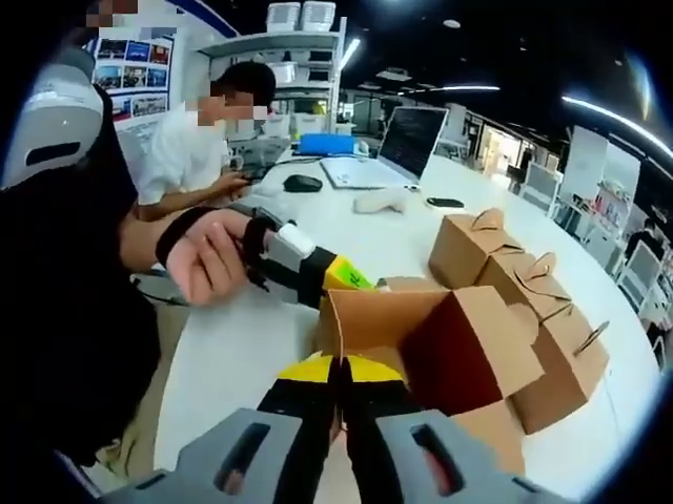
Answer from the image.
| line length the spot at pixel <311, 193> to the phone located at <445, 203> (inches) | 13.4 |
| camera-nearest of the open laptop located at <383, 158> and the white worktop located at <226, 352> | white worktop |
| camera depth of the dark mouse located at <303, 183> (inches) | 20.2 |
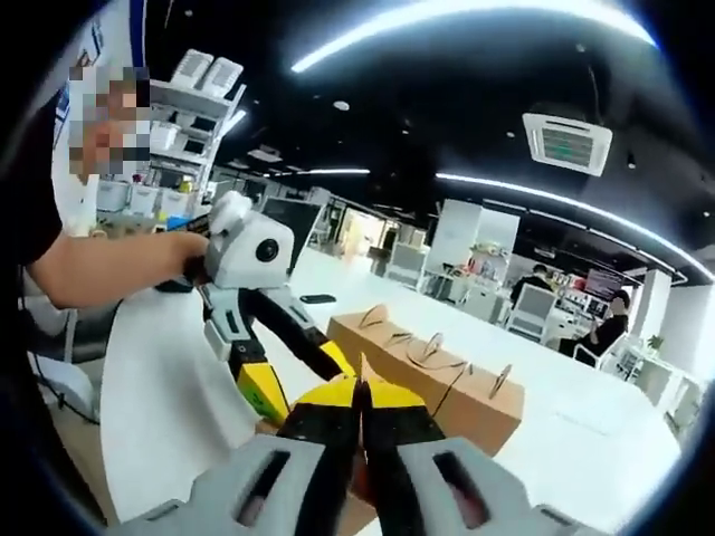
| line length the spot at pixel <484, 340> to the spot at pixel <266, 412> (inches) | 28.8 |
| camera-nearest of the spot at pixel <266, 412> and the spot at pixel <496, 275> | spot at pixel <266, 412> |
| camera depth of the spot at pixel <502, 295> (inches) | 106.4 |
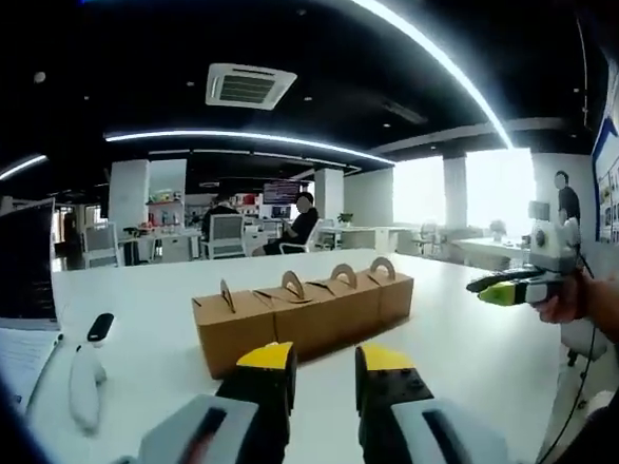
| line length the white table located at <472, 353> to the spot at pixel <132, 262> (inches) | 176.8 |
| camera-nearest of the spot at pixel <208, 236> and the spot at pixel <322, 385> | spot at pixel <322, 385> |
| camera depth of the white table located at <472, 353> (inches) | 9.2 |
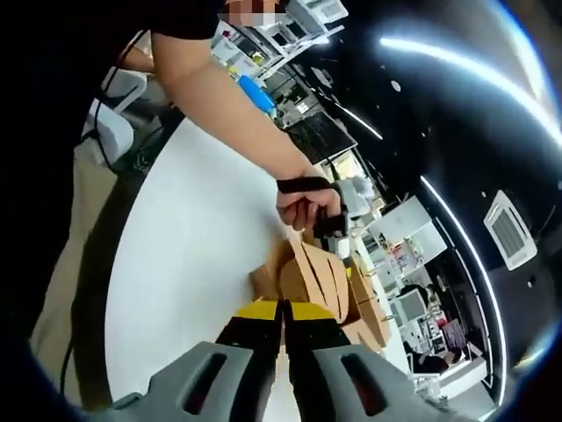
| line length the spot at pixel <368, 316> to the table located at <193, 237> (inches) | 11.8 |
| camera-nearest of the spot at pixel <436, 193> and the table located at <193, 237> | table located at <193, 237> |
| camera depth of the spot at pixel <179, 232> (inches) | 6.5 |
